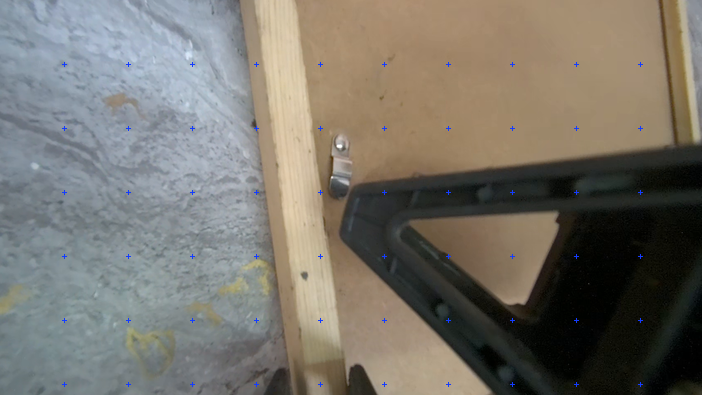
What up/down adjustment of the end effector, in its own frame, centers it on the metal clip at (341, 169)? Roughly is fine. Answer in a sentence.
Shift 6 cm up to line up.
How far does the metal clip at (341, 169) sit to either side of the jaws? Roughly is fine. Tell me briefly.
Something like 1 cm right.
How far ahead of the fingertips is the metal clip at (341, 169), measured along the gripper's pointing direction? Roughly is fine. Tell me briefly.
Around 4 cm to go.
